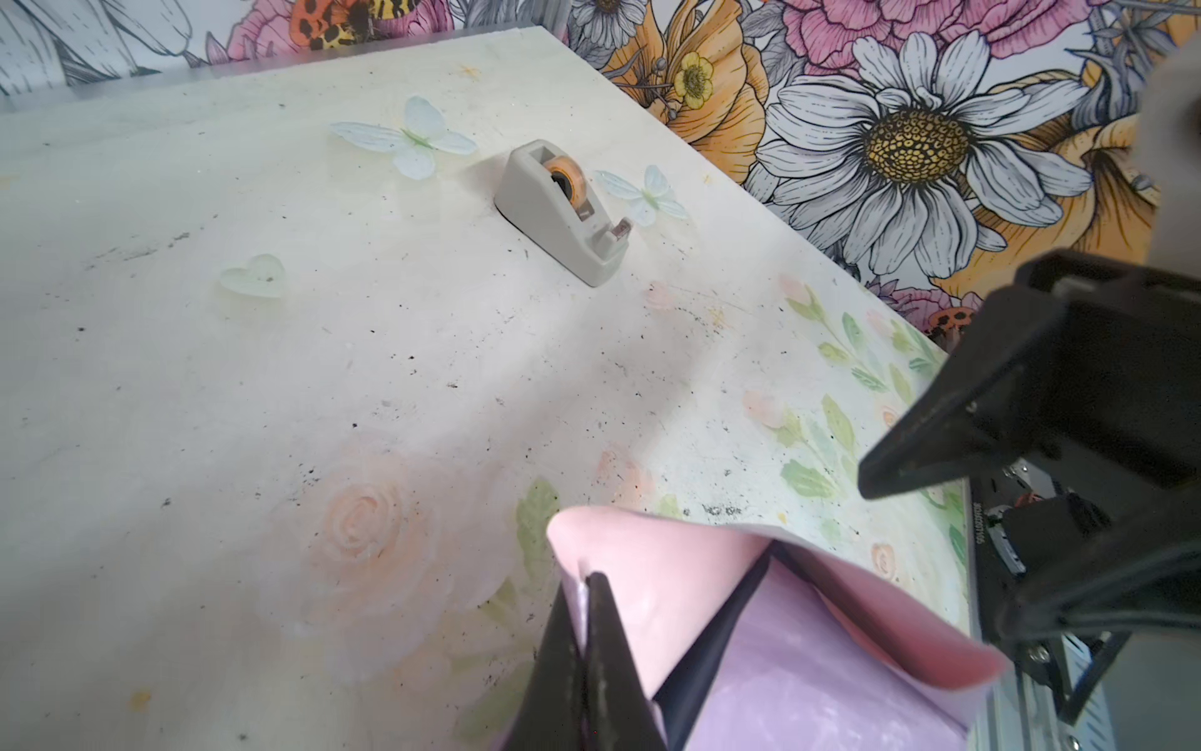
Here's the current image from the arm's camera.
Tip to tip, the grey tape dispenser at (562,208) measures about 12.0 cm.
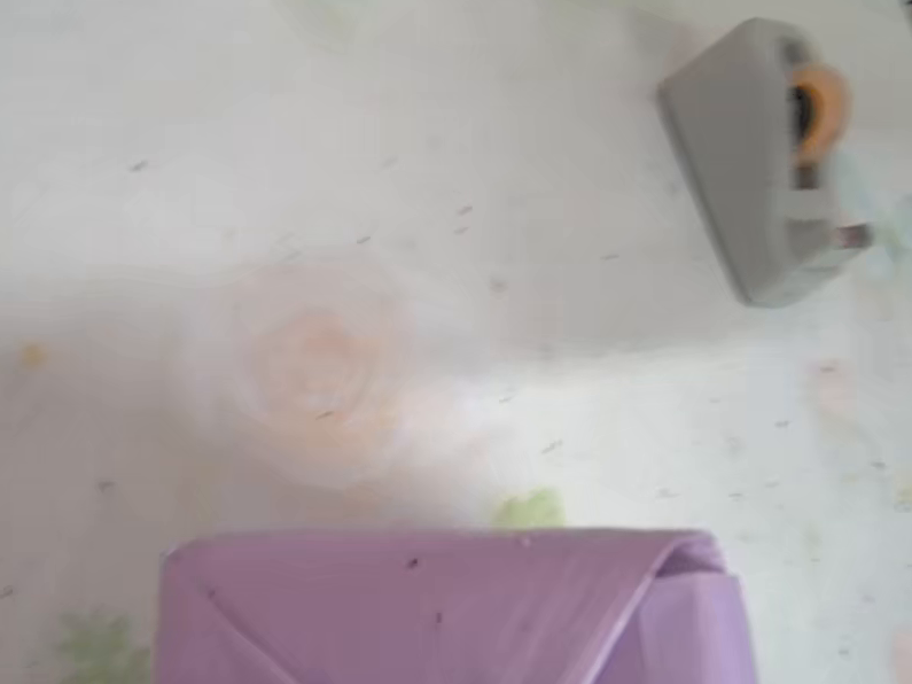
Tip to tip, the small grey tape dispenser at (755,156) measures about 11.7 cm.
